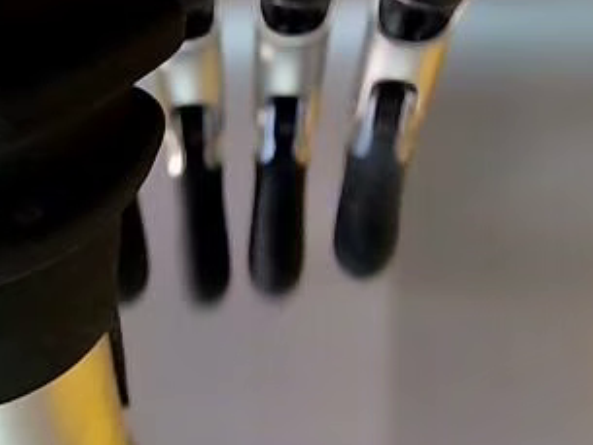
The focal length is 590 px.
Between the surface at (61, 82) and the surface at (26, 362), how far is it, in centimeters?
3.7 centimeters

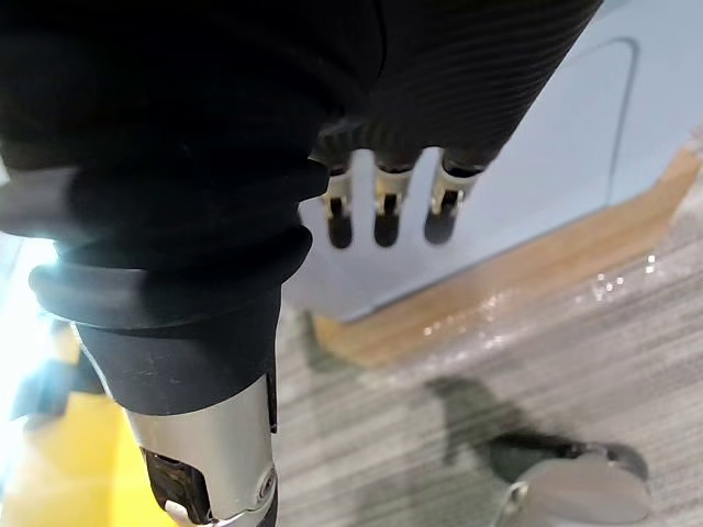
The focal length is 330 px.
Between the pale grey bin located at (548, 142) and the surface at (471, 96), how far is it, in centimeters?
21.9 centimeters

